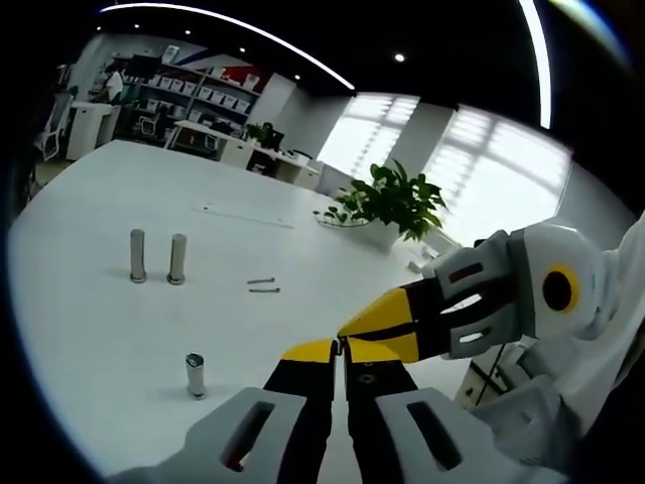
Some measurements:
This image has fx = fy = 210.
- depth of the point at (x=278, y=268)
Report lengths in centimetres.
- 38.1 centimetres
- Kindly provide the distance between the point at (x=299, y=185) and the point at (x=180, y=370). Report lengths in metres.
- 3.264 metres
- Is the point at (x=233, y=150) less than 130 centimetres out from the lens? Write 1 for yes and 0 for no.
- 0
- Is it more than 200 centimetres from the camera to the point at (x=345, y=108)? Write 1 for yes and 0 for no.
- 1
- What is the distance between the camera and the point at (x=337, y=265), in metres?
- 0.519 metres
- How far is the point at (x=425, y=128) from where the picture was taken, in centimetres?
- 250.5 centimetres
